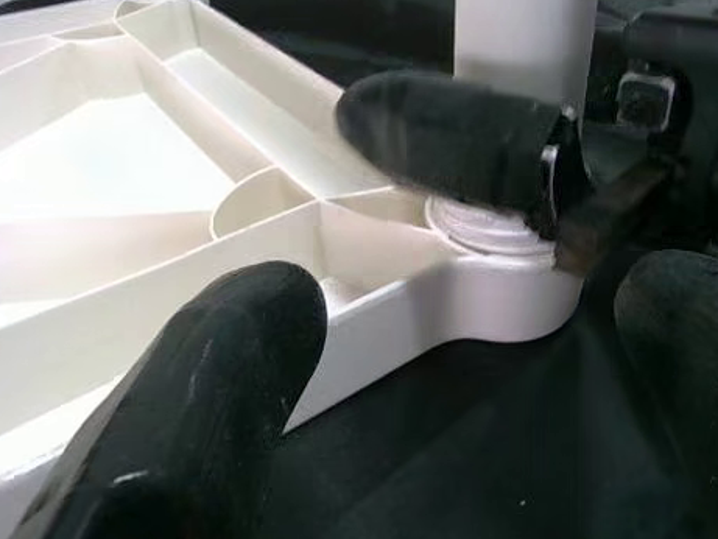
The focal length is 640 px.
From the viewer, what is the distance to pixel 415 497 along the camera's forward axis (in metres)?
0.12

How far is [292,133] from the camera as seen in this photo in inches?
9.42

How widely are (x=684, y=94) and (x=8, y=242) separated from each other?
0.15 meters

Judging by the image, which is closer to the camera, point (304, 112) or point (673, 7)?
point (673, 7)

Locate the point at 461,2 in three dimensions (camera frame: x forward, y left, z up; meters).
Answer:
(0.117, -0.019, 0.050)

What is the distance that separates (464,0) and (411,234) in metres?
0.05

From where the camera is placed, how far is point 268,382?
8.0 cm

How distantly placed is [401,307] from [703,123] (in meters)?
0.07

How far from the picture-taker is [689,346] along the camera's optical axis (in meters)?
0.08

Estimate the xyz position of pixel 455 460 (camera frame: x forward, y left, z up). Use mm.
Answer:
(130, -20, -39)

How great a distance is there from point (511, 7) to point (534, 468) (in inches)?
3.47

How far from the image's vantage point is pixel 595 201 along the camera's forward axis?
0.11m

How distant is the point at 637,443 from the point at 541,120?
0.227ft

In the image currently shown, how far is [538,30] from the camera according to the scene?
109 millimetres

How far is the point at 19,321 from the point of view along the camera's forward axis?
12.7cm

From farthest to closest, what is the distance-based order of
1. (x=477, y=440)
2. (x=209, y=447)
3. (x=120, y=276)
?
(x=120, y=276), (x=477, y=440), (x=209, y=447)

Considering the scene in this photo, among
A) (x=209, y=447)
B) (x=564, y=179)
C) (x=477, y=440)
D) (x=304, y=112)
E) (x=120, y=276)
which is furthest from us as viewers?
(x=304, y=112)

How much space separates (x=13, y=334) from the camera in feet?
0.42

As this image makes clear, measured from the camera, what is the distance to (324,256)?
6.50 inches

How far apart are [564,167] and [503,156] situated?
11mm

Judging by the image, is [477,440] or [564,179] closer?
[564,179]

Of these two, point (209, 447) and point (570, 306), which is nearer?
point (209, 447)

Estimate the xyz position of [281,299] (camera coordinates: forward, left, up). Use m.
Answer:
(0.088, 0.010, -0.004)
